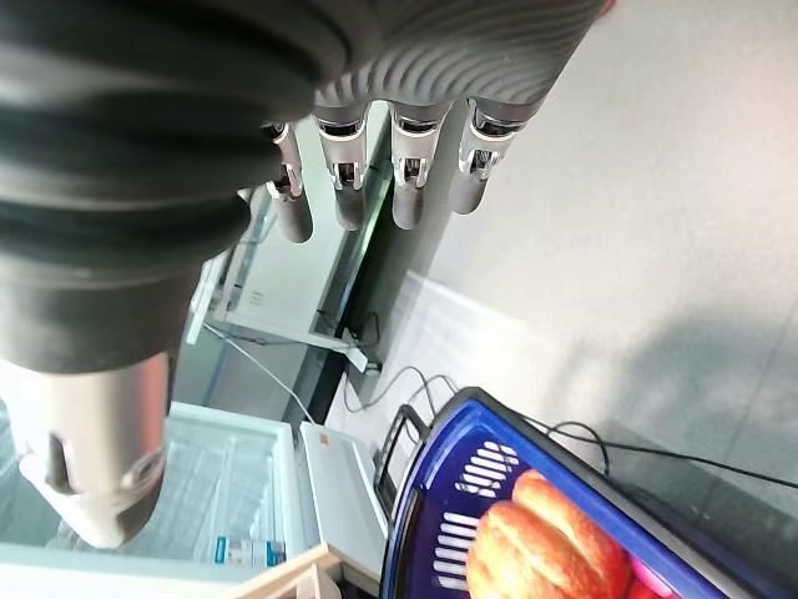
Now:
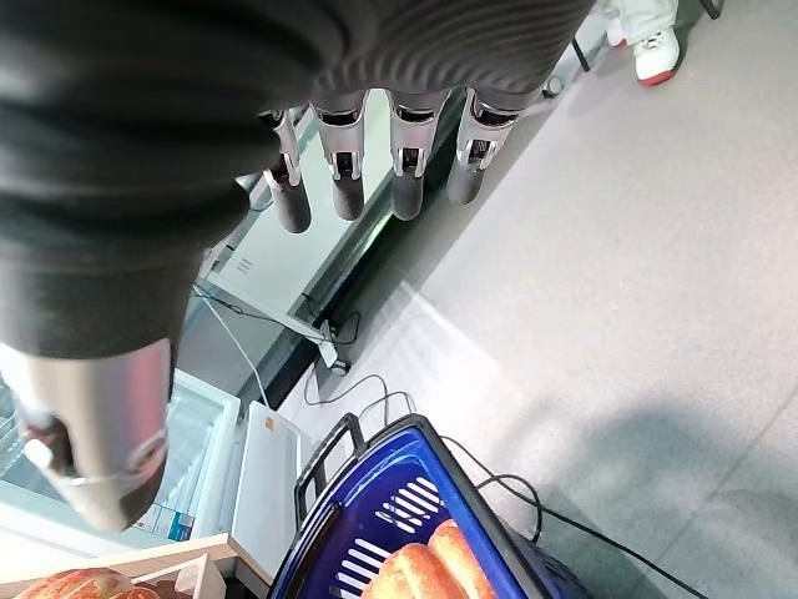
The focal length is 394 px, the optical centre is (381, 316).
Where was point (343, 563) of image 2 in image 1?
[439, 538]
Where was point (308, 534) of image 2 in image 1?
[401, 522]
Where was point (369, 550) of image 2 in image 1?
[459, 522]
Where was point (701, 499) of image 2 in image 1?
[750, 392]
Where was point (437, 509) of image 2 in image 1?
[510, 468]
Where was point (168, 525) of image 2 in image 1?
[264, 555]
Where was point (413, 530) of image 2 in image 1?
[493, 494]
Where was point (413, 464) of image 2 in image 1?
[478, 432]
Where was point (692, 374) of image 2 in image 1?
[711, 281]
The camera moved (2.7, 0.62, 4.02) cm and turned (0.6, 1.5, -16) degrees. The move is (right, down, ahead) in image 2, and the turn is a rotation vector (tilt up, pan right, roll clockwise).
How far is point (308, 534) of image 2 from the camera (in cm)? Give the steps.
Same point in image 1: (401, 522)
Lens distortion: small
Without the rotation = (401, 522) rotated by (-0.6, -1.5, 16) degrees = (332, 524)
Shift in x = 332 − 308 = 24 px
Pixels from centre = 332 − 381 = -49 px
Depth = (focal length × move right − pixels from centre × move ahead) ÷ shift = (394 × 2.7 − (-49) × 4.02) ÷ 24 = (1063.8 − (-196.98)) ÷ 24 = 1260.78 ÷ 24 = 52.5 cm
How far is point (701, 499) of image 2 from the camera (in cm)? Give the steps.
Same point in image 1: (750, 392)
Lens distortion: small
Without the rotation = (750, 392) rotated by (-0.6, -1.5, 16) degrees = (698, 490)
Shift in y = 490 − 499 = -9 px, too small to triangulate
Depth ≈ 57.1 cm
